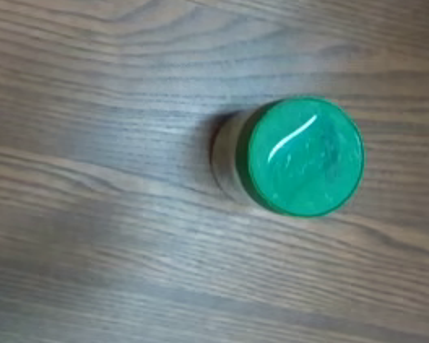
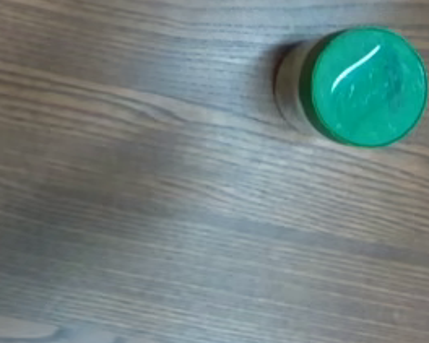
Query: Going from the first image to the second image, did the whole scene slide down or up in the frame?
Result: up
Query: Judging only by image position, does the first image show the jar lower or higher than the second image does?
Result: lower
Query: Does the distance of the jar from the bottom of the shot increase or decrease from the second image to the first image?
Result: decrease
